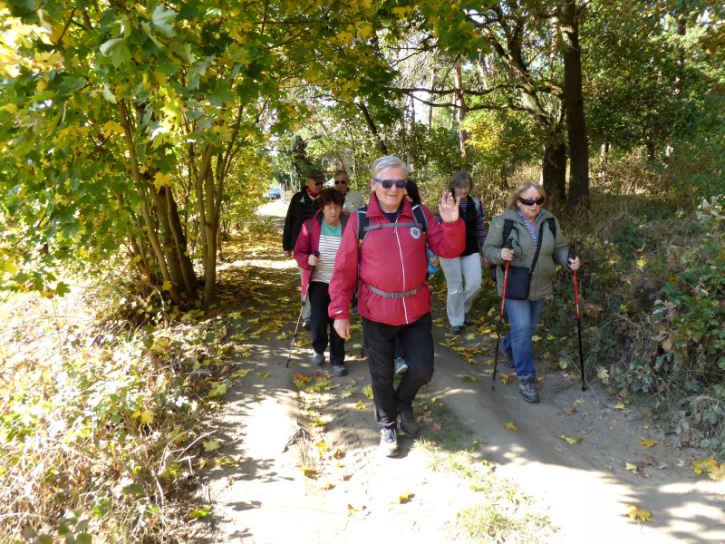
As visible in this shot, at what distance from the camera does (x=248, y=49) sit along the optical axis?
3.96 meters

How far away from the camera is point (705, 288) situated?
3979 millimetres

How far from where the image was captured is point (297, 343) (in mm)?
6078

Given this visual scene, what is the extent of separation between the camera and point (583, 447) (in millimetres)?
3811

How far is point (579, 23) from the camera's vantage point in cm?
773

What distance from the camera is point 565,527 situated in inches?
113

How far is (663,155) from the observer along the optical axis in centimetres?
782

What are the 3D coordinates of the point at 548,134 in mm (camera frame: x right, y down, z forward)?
(3111, -2294, 7648)

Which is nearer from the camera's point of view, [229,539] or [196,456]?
[229,539]

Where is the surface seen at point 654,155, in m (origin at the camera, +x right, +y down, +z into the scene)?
(5.55, -2.21, 8.69)

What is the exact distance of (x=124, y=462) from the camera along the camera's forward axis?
3.17 meters

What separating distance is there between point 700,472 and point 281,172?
993 inches

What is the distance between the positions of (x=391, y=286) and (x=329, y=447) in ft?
5.36

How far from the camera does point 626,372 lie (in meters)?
4.38

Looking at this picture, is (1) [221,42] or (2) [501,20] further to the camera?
(2) [501,20]

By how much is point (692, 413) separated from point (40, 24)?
209 inches

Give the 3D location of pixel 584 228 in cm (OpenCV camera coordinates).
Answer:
(299, -58, 619)

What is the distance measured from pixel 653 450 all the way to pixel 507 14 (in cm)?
620

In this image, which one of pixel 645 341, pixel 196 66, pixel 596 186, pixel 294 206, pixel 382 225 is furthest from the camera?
pixel 596 186

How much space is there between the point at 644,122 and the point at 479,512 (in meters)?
8.76

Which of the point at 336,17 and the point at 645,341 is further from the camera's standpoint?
the point at 336,17

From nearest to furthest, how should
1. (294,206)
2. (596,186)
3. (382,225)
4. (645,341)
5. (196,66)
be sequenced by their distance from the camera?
1. (196,66)
2. (382,225)
3. (645,341)
4. (294,206)
5. (596,186)

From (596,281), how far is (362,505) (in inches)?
142
